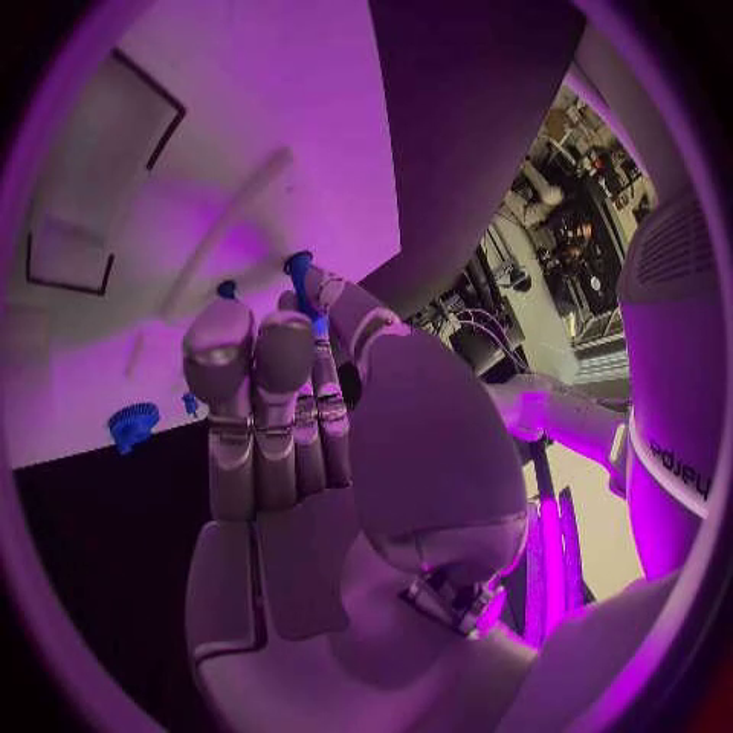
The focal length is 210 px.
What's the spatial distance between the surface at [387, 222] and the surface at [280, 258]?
About 0.094 m.
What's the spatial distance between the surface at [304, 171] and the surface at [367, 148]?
About 0.037 m.
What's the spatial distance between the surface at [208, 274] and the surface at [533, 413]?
About 0.530 m.
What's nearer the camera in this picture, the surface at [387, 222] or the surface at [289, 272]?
It's the surface at [289, 272].
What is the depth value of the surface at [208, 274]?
0.093 m from the camera.
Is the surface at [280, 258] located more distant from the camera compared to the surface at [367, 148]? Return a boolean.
true
